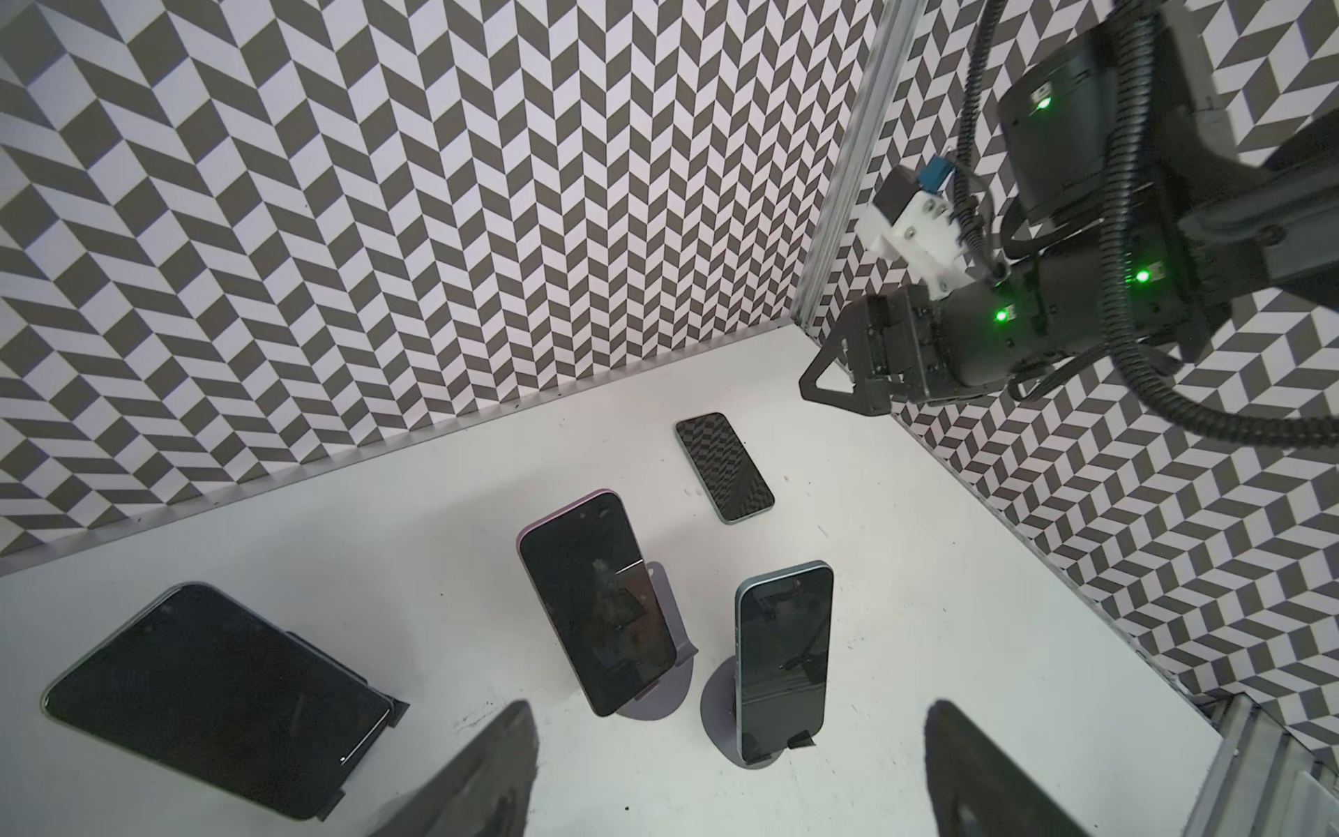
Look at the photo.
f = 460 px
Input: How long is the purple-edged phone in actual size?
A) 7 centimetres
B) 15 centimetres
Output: B
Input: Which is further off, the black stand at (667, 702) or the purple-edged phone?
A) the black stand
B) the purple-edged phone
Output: A
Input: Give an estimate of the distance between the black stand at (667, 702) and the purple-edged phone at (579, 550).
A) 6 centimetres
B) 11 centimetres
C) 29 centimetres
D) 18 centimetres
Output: D
